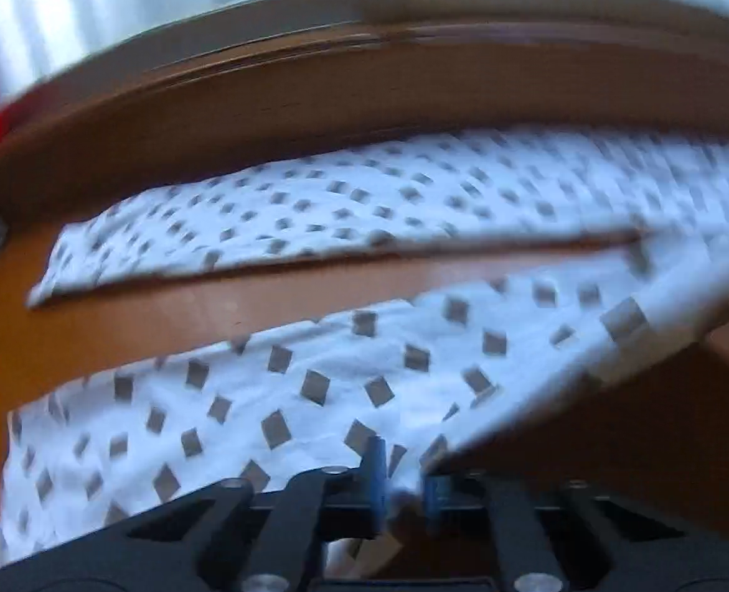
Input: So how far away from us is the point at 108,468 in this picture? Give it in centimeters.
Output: 16.9 cm
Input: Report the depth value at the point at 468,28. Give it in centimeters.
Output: 32.4 cm
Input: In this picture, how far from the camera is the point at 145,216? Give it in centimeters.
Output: 35.1 cm
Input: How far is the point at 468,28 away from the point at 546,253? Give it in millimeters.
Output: 212 mm
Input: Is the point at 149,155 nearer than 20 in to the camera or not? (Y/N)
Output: Y
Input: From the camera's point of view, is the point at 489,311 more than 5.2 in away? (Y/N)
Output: Y
